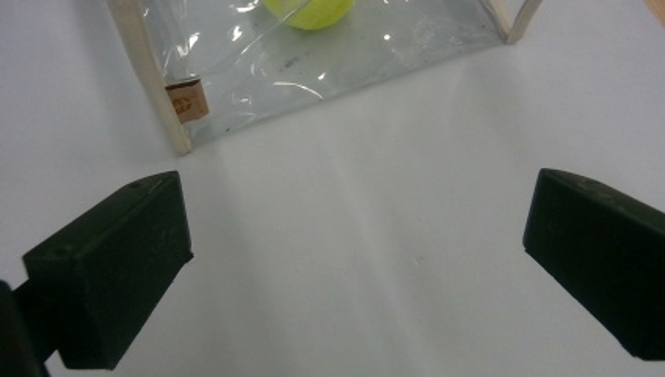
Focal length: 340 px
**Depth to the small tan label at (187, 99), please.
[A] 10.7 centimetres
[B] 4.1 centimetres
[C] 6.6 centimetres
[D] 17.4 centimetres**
D

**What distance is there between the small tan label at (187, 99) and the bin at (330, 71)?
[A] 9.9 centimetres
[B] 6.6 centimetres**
A

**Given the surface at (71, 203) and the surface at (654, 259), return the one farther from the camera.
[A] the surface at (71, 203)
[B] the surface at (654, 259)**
A

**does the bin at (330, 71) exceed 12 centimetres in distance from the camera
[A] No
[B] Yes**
B

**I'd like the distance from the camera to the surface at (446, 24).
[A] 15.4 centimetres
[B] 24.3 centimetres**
B

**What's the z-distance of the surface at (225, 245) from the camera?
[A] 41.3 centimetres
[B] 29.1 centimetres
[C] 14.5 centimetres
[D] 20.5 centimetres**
D

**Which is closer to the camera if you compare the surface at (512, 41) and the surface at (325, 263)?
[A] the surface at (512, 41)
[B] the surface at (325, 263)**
B

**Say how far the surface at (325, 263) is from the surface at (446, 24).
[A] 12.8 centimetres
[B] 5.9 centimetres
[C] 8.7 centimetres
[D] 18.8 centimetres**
D

